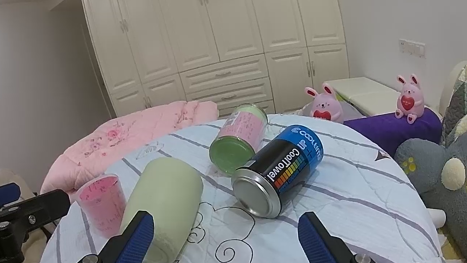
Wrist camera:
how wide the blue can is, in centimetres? approx. 5.4 cm
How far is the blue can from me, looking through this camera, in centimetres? approx. 22.5 cm
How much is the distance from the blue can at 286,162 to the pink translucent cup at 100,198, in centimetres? approx. 21.2 cm
